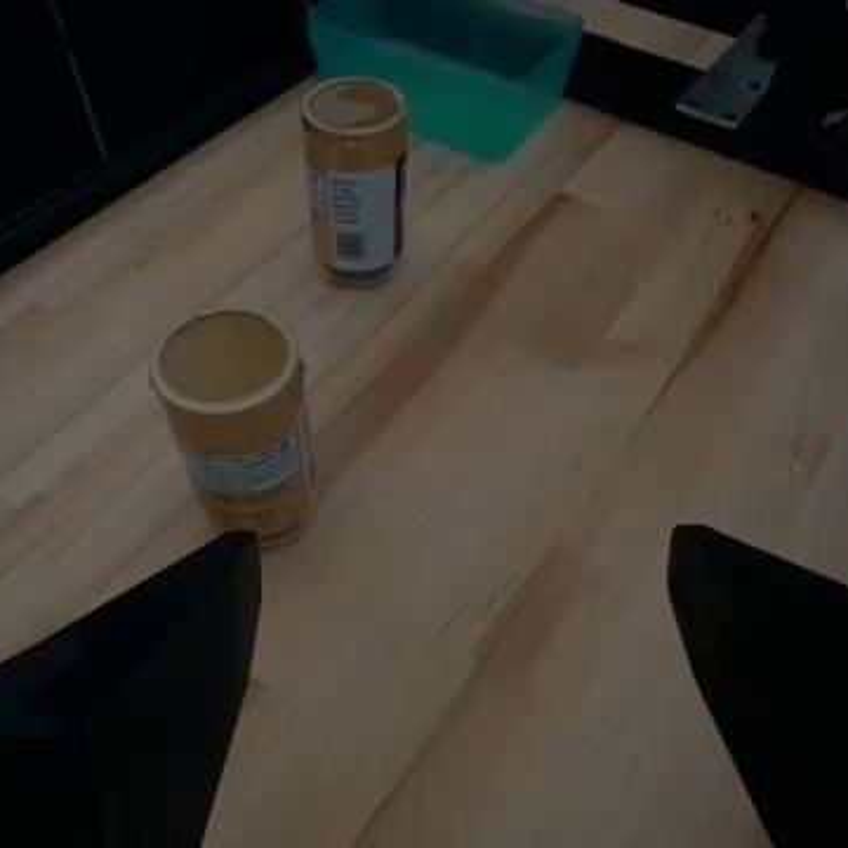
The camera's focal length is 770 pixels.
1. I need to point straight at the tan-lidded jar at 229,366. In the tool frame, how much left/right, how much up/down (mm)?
78 millimeters left, 24 millimeters down
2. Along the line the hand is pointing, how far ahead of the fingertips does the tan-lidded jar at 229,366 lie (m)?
0.198 meters
